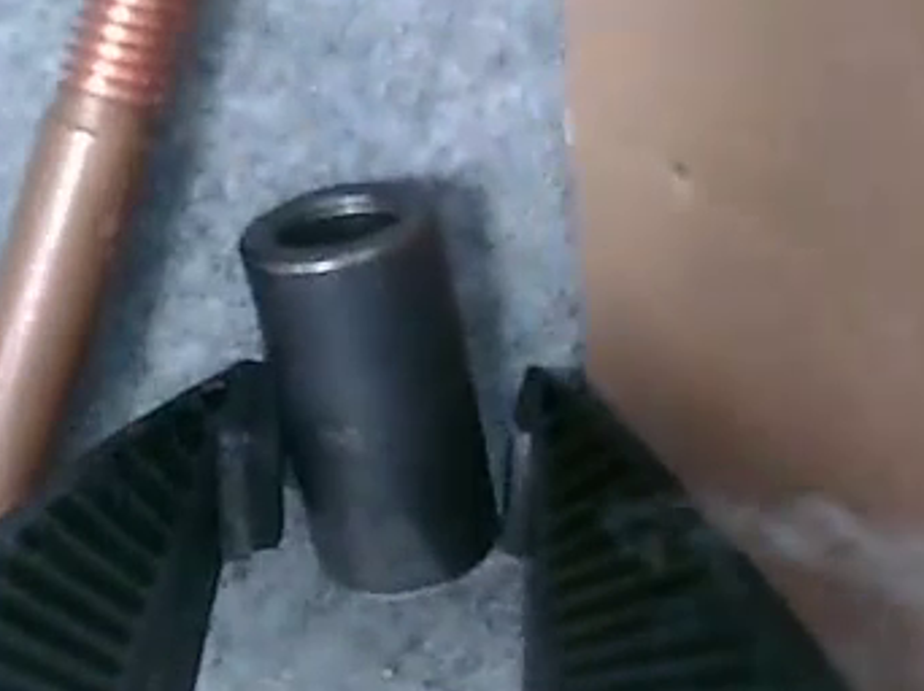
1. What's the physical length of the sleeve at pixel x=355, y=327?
3.6 cm.
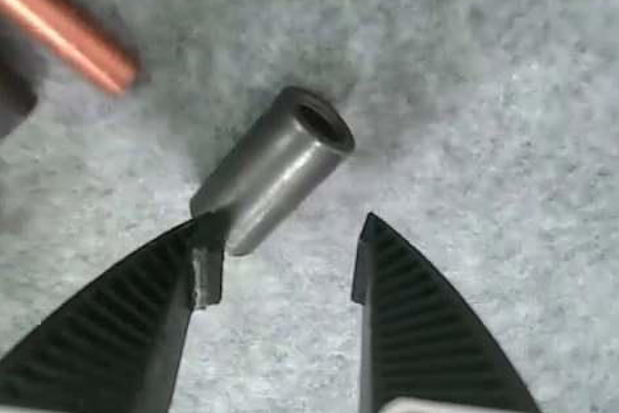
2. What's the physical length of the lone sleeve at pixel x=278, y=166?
3.0 cm.
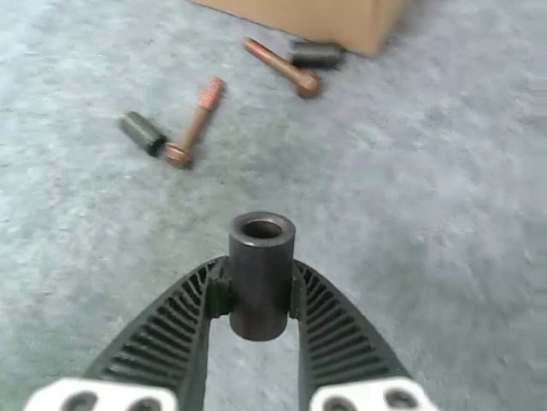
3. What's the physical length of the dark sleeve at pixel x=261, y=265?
4.1 cm.
